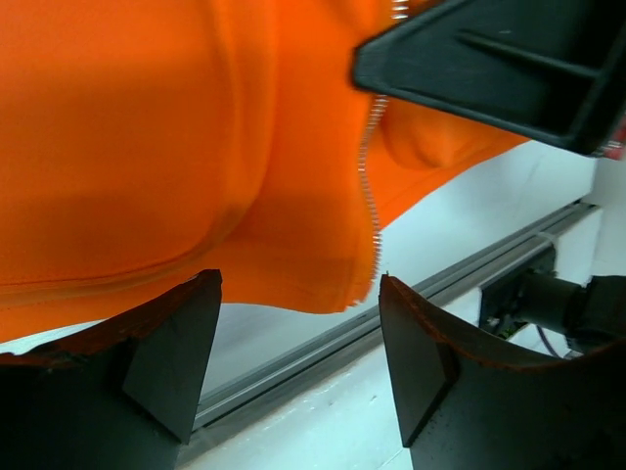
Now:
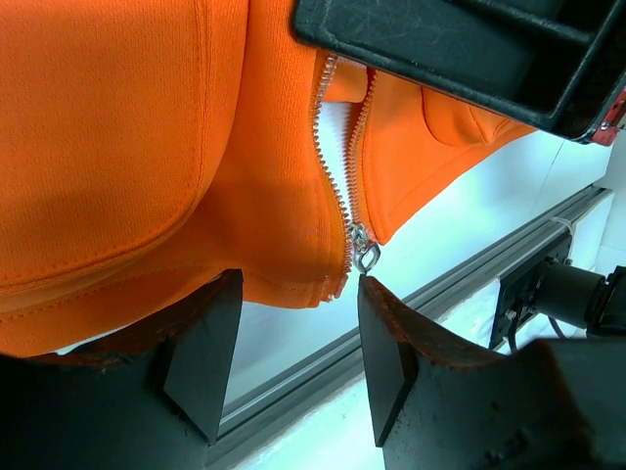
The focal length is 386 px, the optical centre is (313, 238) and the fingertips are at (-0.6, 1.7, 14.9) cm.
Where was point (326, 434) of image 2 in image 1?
[313, 418]
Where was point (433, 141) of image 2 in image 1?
[396, 166]
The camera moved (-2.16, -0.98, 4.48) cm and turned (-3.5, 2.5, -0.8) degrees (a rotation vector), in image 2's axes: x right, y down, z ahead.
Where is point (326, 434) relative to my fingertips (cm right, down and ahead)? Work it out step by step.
In image 1: (313, 418)
Lens distortion: small
With the camera's turn undone = (313, 418) rotated by (3.5, -2.5, 0.8) degrees = (294, 390)
Shift in y = 390 - 434 = -44 px
Pixels from centre = 390 - 238 = 152 px
Depth = (focal length * move down - pixels from centre * move ahead) / shift = (386 * (-0.98) - 152 * 4.48) / (-44) = (-378.28 - 680.96) / (-44) = -1059.24 / (-44) = 24.1 cm
Right of the camera = (x - centre x) * depth / focal length = (326 - 313) * 24.1 / 386 = 0.8 cm
Down from the camera = (y - centre y) * depth / focal length = (434 - 238) * 24.1 / 386 = 12.2 cm
From the fingertips = (right, down, depth) - fingertips = (0.8, 12.2, 24.1) - (-0.6, 1.7, 14.9) = (1.4, 10.5, 9.2) cm
Between the fingers? no
